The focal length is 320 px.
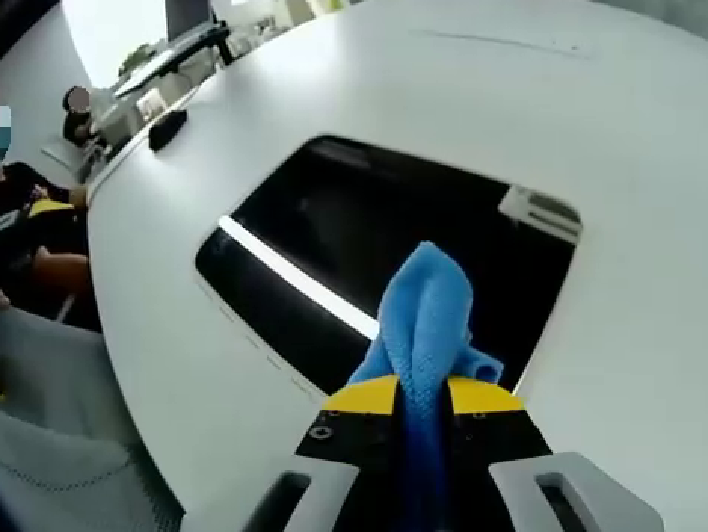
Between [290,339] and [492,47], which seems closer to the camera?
[290,339]

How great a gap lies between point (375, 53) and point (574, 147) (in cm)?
32.4

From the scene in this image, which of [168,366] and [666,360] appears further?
[168,366]

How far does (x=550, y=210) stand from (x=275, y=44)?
0.741 m

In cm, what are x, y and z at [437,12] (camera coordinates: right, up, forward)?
(14.7, 51.2, 48.0)

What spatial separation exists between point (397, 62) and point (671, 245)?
36.0 centimetres

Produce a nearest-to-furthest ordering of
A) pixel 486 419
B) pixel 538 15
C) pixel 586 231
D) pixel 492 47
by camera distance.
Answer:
1. pixel 486 419
2. pixel 586 231
3. pixel 492 47
4. pixel 538 15

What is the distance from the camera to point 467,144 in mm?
214

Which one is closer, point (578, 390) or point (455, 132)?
point (578, 390)

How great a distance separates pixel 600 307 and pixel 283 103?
38.2 cm

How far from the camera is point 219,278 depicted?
20.4 centimetres

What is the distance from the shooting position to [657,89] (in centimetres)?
19.5

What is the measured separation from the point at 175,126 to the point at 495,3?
0.701 m

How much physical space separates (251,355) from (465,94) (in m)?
0.280

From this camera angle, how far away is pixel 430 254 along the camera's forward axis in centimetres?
12.4

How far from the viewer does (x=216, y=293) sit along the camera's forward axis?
0.198 metres

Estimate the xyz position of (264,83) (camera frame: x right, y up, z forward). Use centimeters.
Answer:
(-15.1, 27.7, 42.8)

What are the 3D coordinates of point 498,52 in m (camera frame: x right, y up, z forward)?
(0.173, 0.268, 0.303)

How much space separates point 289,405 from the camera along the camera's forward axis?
0.147 meters

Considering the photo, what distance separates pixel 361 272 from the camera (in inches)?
6.79

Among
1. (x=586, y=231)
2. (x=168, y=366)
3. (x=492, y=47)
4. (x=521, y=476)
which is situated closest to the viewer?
(x=521, y=476)

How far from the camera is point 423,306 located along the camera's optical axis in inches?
4.49

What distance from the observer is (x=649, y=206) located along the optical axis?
137 mm
